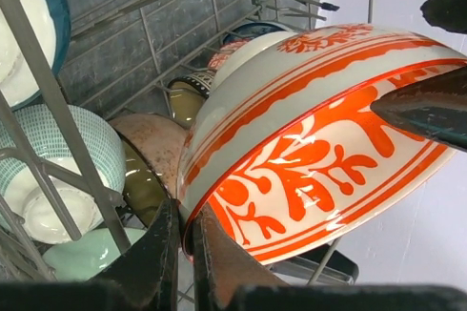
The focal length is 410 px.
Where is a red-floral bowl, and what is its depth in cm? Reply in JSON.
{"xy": [298, 164], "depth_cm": 19.4}
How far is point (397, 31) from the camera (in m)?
0.123
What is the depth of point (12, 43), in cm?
20.7
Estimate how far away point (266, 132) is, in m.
0.106
